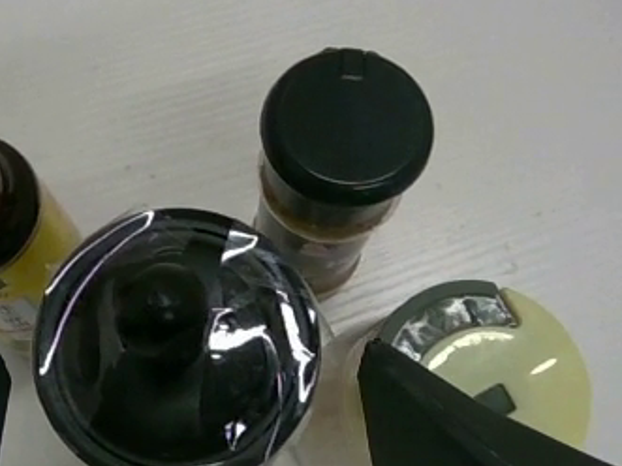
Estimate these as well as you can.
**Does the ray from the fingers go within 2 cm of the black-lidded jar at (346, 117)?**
no

